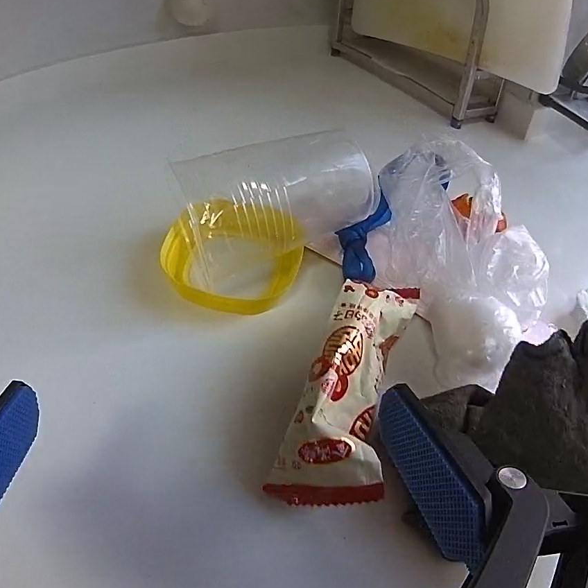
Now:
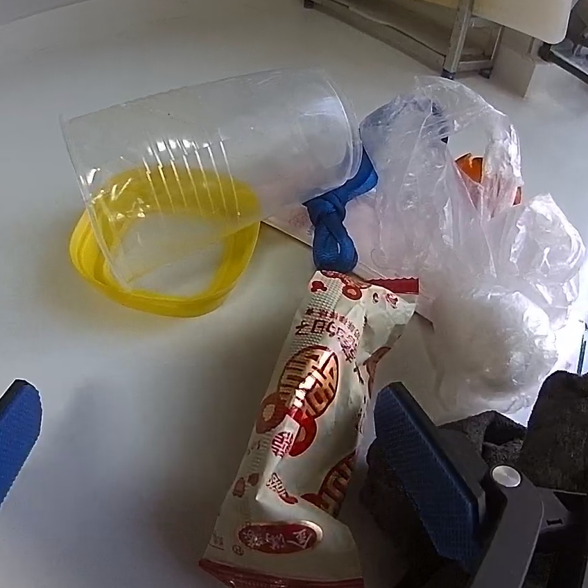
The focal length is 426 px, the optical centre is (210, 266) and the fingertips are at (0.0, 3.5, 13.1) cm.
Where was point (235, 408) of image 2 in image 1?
[286, 379]
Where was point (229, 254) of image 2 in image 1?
[280, 268]
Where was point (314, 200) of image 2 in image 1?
[344, 230]
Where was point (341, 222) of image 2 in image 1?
[364, 247]
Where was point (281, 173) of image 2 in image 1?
[319, 209]
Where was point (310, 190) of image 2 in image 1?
[341, 223]
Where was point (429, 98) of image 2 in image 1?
[433, 151]
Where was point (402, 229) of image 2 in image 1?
[408, 252]
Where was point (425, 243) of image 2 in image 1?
[425, 262]
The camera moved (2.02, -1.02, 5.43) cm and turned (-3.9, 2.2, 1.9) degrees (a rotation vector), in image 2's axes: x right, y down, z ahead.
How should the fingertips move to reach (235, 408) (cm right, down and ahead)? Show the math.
In image 1: (286, 379)
Lens distortion: small
With the camera's turn undone = (286, 379) rotated by (3.9, -2.2, -1.9) degrees = (271, 346)
Disparity in y = 346 - 408 = -62 px
Pixels from centre = 346 - 266 = 80 px
Depth = (focal length * move down - pixels from centre * move ahead) / disparity = (426 * (-1.02) - 80 * 5.43) / (-62) = (-434.52 - 434.4) / (-62) = -868.92 / (-62) = 14.0 cm
Right of the camera ≈ 0.9 cm
Down from the camera ≈ 4.9 cm
Offset = (right, down, depth) - fingertips = (0.9, 4.9, 14.0) - (0.0, 3.5, 13.1) = (0.9, 1.4, 0.9) cm
Between the fingers? maybe
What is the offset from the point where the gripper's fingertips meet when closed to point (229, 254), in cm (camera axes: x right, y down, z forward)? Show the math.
In image 1: (280, 268)
Lens distortion: small
With the camera's turn undone = (280, 268) rotated by (3.9, -2.2, -1.9) degrees = (263, 237)
Disparity in x = 263 - 229 = 34 px
Pixels from centre = 263 - 210 = 53 px
Depth = (focal length * move right - pixels from centre * move ahead) / disparity = (426 * 2.02 - 53 * 5.43) / 34 = (860.52 - 287.79) / 34 = 572.73 / 34 = 16.8 cm
Right of the camera = (x - centre x) * depth / focal length = (229 - 210) * 16.8 / 426 = 0.7 cm
Down from the camera = (y - centre y) * depth / focal length = (254 - 266) * 16.8 / 426 = -0.5 cm
Offset = (right, down, depth) - fingertips = (0.7, -0.5, 16.8) - (0.0, 3.5, 13.1) = (0.7, -4.0, 3.7) cm
Between the fingers? no
